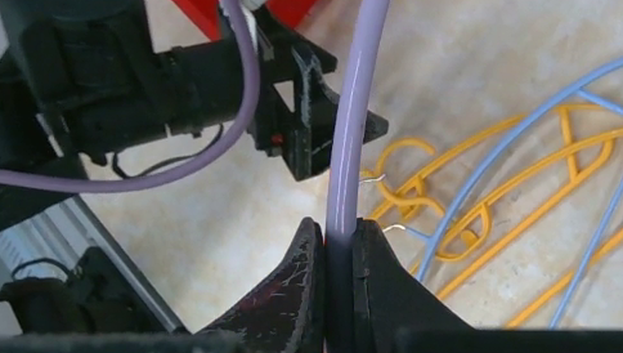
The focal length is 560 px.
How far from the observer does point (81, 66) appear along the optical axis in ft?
1.018

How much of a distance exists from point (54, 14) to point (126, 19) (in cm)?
3.4

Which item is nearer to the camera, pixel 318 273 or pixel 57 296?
pixel 318 273

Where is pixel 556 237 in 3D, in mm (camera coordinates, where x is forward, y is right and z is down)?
(428, 195, 49)

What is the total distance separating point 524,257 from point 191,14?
389 millimetres

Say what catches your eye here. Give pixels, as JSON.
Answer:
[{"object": "lavender hanger", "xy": [354, 94]}]

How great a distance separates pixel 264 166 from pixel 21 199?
268 mm

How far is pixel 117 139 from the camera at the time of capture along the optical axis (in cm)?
35.4

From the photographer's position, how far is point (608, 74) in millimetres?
421

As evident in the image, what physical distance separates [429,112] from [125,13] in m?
0.282

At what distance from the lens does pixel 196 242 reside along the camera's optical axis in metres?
0.602

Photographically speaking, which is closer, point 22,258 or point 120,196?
point 120,196

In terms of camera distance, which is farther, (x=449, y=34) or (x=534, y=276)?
(x=449, y=34)

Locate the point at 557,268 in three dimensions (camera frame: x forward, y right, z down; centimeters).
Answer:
(42.6, 19.5, 7.3)

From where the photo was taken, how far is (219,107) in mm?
369

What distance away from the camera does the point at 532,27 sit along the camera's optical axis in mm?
453

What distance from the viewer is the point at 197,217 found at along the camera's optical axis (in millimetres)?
606

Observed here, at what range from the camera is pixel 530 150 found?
0.445 metres
